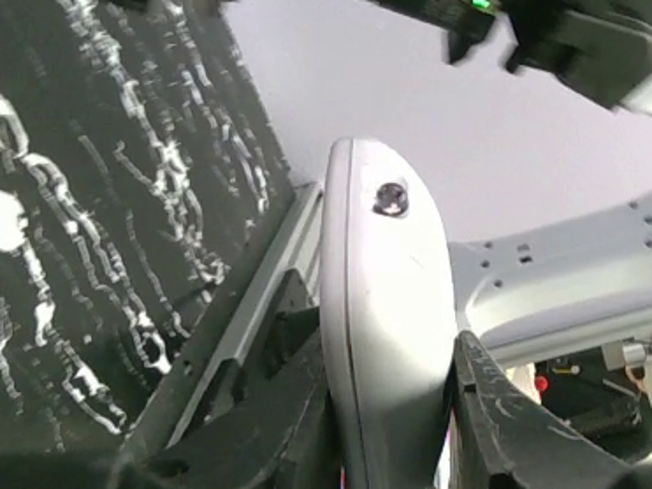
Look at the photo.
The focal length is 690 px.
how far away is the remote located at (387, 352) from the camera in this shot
3.9in

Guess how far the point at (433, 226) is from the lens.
4.2in

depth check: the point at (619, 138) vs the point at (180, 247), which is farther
The point at (619, 138)

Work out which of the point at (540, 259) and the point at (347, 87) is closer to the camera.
The point at (540, 259)

